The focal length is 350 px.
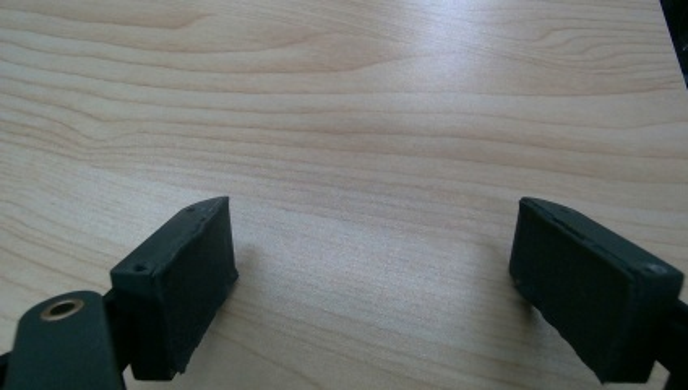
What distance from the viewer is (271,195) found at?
11.5cm

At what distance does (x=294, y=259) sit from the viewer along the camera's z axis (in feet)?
0.345

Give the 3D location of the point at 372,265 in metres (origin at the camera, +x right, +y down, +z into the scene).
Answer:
(0.009, 0.021, 0.104)

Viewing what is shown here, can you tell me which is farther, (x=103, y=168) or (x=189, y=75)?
(x=189, y=75)

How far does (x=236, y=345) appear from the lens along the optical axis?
9.4 cm

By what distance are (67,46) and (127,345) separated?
14.8 cm

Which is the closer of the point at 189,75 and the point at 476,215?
the point at 476,215

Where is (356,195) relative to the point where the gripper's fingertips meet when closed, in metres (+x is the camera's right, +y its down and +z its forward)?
(-0.005, -0.006, 0.003)

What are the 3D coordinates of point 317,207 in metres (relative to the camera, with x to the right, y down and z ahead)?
(-0.008, 0.004, 0.113)

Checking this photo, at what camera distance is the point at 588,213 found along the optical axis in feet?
0.368

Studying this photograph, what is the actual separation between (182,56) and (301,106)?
5.8cm

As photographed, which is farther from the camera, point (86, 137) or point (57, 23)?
point (57, 23)

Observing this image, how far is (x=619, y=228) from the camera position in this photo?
0.360 ft

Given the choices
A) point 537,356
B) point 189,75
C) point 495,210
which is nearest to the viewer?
point 537,356

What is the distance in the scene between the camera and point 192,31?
15.2 cm

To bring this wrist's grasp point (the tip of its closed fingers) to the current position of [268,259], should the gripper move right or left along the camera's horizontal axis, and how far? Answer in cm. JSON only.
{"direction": "left", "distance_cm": 3.1}

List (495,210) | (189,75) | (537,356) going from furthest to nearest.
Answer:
(189,75), (495,210), (537,356)

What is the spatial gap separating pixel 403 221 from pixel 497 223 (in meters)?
0.030

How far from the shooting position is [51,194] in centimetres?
11.5

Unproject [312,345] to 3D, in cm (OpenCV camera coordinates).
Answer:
(-0.8, 4.0, 9.4)

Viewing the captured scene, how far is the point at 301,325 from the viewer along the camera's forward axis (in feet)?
0.315

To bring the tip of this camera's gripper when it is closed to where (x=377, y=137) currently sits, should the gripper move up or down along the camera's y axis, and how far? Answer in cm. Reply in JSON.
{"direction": "up", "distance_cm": 2.7}

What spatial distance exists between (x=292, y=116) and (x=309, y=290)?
0.064 metres

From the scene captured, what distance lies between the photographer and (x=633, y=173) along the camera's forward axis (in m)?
0.118

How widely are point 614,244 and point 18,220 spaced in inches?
6.29

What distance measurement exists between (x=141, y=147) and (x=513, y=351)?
134 millimetres

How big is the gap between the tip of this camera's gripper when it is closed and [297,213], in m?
0.023
